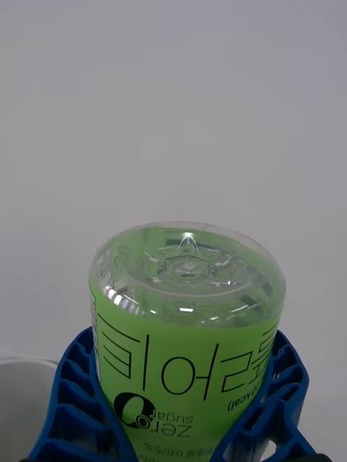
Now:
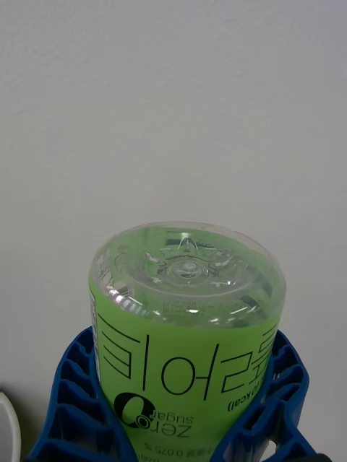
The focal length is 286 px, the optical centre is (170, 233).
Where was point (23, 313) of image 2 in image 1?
[74, 308]
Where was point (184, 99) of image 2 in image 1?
[161, 170]
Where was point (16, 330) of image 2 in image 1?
[69, 321]
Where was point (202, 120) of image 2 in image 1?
[172, 180]
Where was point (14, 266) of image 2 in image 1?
[67, 276]
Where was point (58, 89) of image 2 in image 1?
[91, 171]
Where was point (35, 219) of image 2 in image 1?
[81, 245]
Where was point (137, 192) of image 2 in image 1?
[141, 222]
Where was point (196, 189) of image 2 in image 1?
[174, 217]
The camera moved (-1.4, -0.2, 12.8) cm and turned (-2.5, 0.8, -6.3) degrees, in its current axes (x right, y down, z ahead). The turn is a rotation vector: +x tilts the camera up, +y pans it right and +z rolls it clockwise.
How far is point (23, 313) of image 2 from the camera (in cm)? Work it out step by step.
Same point in image 1: (74, 308)
Lens distortion: small
With the camera's turn undone = (74, 308) rotated by (2.5, -0.8, 6.3) degrees = (64, 284)
Disparity in x = 64 − 23 = 41 px
Pixels from centre = 64 − 170 = -106 px
Depth = (focal length × move right − pixels from centre × move ahead) / disparity = (286 × (-1.4) − (-106) × 12.8) / 41 = (-400.4 − (-1356.8)) / 41 = 956.4 / 41 = 23.3 cm
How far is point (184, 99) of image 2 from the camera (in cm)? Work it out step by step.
Same point in image 1: (161, 170)
Lens distortion: small
With the camera's turn undone = (161, 170) rotated by (2.5, -0.8, 6.3) degrees = (165, 156)
Disparity in y = 156 − 99 = 57 px
Pixels from centre = 156 − 233 = -77 px
Depth = (focal length × move down − pixels from centre × move ahead) / disparity = (286 × (-0.2) − (-77) × 12.8) / 57 = (-57.2 − (-985.6)) / 57 = 928.4 / 57 = 16.3 cm
